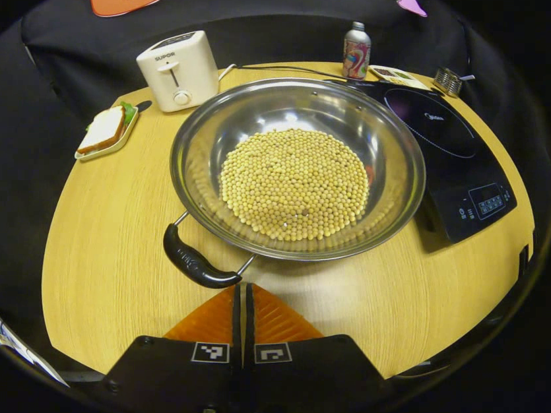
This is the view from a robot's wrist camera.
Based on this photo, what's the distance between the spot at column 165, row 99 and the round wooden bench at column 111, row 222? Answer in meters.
0.259

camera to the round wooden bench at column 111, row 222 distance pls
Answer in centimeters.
21.5

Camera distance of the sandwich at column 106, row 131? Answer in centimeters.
27.2

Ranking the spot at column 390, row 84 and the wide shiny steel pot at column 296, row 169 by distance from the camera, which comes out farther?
spot at column 390, row 84

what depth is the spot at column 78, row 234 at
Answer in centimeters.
20.2

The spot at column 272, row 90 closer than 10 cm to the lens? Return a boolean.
false

